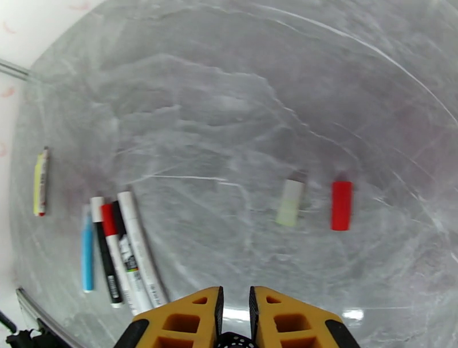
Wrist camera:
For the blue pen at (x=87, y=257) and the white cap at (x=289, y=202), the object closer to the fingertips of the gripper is the white cap.
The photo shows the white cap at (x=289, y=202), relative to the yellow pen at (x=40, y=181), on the right.
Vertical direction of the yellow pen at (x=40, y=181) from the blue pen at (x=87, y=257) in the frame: up
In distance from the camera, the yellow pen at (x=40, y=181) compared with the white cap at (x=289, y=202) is farther.
